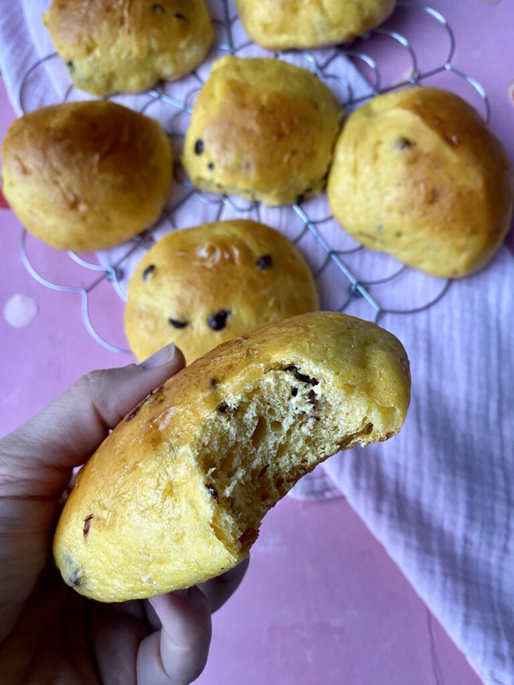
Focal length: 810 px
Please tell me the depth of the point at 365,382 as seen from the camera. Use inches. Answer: 7.1 in
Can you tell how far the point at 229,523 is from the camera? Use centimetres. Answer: 17.8 cm
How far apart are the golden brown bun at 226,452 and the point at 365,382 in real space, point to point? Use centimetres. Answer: 3.5 cm
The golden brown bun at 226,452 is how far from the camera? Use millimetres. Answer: 184 mm
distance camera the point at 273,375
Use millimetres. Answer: 180 mm
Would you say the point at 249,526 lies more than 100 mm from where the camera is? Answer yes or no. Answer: yes
